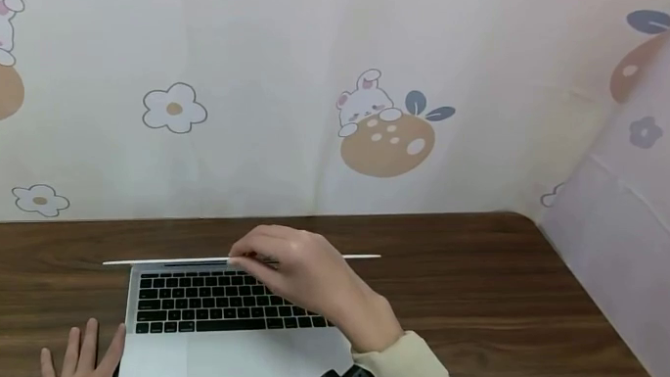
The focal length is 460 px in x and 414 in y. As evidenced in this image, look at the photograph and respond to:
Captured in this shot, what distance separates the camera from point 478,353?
2.170 feet

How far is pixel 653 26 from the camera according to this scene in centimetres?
59.6

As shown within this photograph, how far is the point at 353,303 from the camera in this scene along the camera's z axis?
43.9 centimetres

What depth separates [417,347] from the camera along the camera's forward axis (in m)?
0.437

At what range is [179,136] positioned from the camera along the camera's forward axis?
607mm

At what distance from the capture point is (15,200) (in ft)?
2.057

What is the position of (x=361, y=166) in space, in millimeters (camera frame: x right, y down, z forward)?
(38, -38, 733)

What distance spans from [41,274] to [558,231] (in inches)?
31.38

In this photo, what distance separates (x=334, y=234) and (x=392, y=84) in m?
0.274

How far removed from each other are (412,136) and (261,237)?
13.17 inches

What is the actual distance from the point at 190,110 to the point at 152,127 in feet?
0.203

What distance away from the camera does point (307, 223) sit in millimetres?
776

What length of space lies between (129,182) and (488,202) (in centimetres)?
58.9

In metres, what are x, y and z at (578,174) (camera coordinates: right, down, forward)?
(0.337, -0.024, 0.774)

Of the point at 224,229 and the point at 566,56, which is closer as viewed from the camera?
the point at 566,56

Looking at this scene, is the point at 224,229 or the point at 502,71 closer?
the point at 502,71

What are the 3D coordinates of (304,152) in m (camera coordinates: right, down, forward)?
(-0.044, -0.058, 0.682)

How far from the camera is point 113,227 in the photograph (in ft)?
2.323

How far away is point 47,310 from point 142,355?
161 mm

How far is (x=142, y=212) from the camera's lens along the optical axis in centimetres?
69.9
